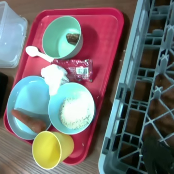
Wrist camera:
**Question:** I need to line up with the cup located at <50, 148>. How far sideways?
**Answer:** About 4.3 centimetres left.

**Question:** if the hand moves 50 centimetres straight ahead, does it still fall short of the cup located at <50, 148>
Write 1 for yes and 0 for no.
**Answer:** 0

